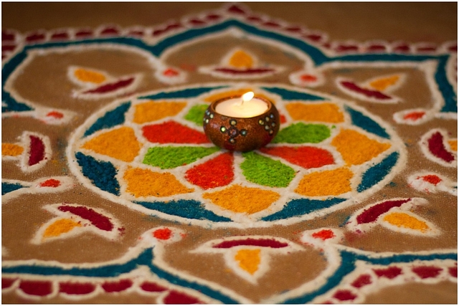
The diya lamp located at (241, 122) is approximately 5.9 centimeters in width.
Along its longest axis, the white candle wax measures 4.1 centimeters.
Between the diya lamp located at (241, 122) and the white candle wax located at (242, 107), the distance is 2.0 centimeters.
